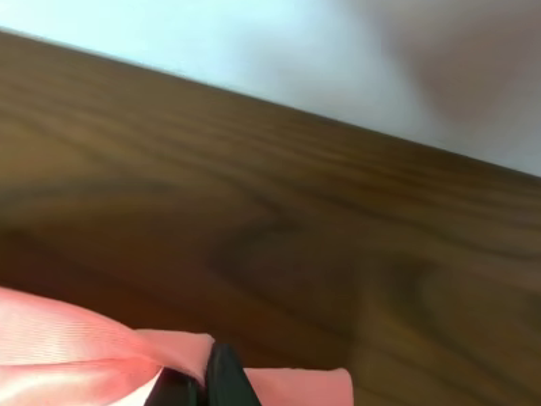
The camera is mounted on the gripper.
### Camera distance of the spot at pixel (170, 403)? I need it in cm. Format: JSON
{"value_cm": 6.5}

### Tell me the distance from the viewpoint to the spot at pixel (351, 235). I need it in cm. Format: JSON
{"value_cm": 24.6}

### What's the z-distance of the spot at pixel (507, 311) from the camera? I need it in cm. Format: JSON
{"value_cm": 24.6}

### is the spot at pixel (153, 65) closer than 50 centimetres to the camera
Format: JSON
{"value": true}

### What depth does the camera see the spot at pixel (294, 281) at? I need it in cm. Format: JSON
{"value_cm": 23.6}

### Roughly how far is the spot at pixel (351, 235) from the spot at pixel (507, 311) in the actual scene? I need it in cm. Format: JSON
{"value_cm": 8.8}

